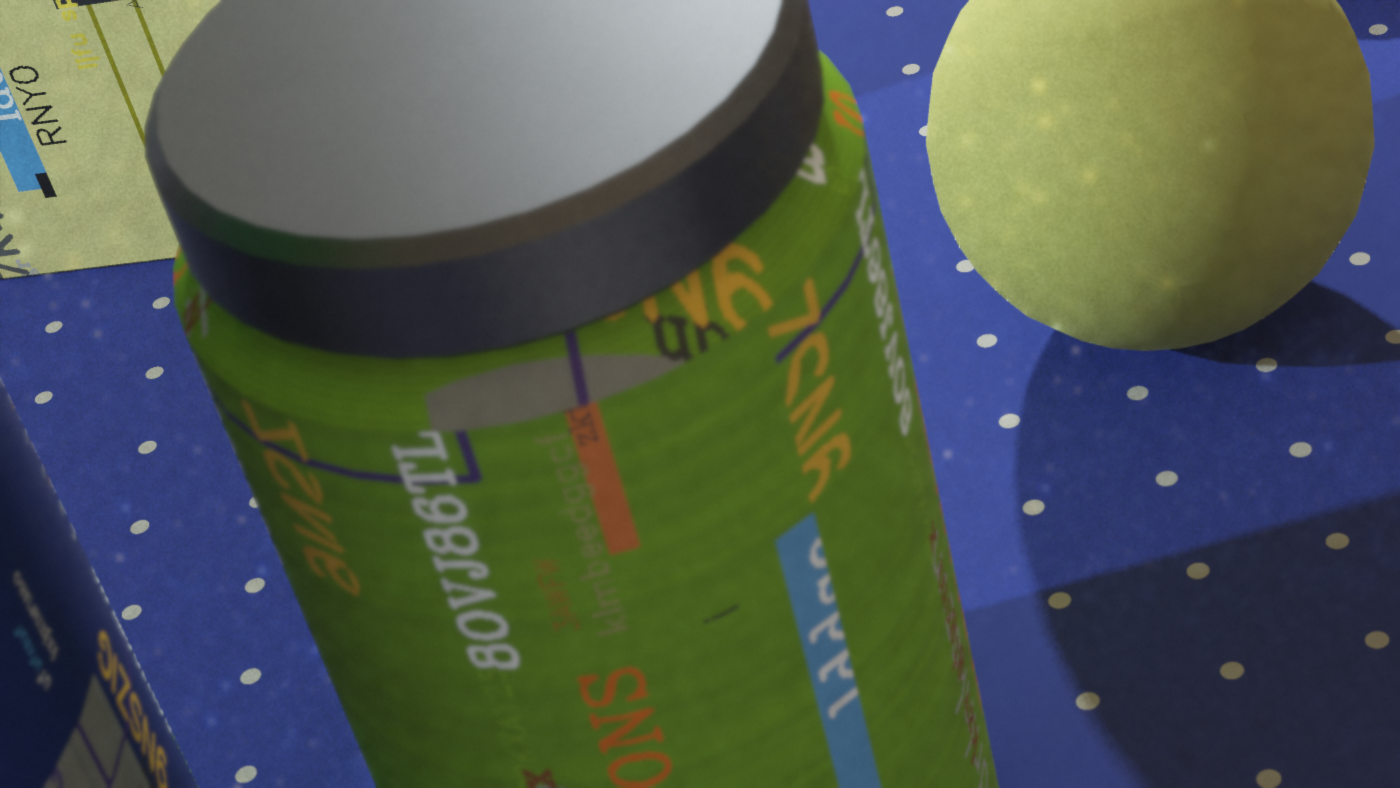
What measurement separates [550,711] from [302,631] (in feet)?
0.455

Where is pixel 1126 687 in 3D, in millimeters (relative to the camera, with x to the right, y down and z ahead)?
(59, 40, 379)

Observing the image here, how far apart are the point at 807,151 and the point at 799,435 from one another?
2.9cm

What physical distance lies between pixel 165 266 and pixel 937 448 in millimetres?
159

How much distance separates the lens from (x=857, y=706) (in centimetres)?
30.5

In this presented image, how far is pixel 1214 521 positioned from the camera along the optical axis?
0.399 meters

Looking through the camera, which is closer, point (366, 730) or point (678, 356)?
point (678, 356)

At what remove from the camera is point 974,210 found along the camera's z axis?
0.404 meters

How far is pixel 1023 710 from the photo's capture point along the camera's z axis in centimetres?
37.9

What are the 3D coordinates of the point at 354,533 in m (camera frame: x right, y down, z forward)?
(-0.035, 0.014, 0.280)

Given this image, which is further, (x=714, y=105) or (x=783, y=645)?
(x=783, y=645)

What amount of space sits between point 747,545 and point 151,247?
0.247 meters

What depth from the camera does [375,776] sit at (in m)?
0.325

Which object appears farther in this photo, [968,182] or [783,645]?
[968,182]

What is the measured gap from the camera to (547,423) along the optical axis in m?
0.264

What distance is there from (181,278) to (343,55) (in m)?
0.030

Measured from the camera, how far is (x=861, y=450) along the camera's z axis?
0.952 ft

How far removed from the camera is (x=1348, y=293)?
0.431 metres

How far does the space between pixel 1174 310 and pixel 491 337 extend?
0.538ft

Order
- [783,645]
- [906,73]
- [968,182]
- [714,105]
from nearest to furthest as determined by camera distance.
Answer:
[714,105]
[783,645]
[968,182]
[906,73]

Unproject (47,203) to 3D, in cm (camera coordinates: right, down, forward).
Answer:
(-11.8, -3.4, 49.7)

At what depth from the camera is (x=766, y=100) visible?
0.869 ft

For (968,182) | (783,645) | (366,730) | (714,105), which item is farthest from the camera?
(968,182)
